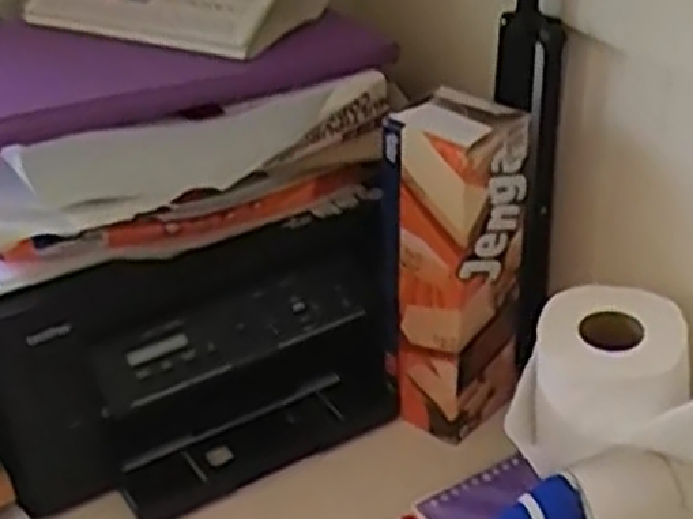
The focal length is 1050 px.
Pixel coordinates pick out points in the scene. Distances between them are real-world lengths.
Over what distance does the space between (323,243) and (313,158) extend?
0.071 metres

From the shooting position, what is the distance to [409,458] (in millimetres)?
873

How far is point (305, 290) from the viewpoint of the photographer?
876mm

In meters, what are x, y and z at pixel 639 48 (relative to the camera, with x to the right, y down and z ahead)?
(0.203, -0.146, 0.739)

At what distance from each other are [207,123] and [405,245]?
17.5 cm

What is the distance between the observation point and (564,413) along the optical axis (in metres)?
0.714

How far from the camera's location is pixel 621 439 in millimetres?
696

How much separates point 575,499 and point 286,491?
0.267 metres

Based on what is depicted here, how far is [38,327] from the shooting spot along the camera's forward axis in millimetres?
734

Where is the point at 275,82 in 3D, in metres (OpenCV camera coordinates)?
(-0.056, -0.139, 0.840)

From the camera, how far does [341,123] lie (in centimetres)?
84.5

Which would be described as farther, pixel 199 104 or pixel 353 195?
pixel 353 195

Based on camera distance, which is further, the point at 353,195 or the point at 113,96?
the point at 353,195

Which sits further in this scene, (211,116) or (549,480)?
(211,116)

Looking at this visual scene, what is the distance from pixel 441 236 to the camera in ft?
2.539

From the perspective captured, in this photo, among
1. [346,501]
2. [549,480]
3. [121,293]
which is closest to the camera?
[549,480]

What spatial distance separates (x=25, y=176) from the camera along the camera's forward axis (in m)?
0.753

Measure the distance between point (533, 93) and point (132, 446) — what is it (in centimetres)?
41.3

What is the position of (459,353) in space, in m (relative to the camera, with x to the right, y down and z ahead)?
(0.088, 0.073, 0.816)

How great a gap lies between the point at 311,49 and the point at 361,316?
222mm

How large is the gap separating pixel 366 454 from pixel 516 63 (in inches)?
13.26

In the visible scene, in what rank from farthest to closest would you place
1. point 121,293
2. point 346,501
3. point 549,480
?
point 346,501
point 121,293
point 549,480

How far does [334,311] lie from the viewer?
0.824 meters
